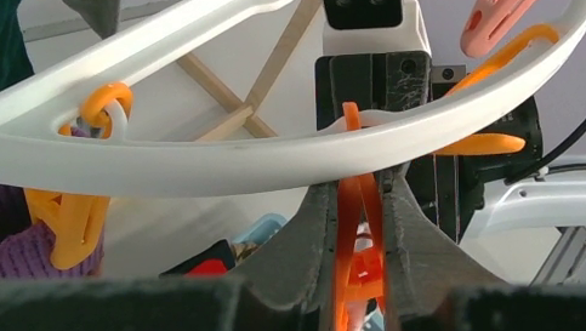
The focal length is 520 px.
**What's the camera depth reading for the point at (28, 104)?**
Around 0.12 meters

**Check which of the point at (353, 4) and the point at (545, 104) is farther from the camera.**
The point at (545, 104)

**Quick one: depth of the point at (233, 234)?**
Around 0.68 meters

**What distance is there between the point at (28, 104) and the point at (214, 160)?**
Around 0.04 meters

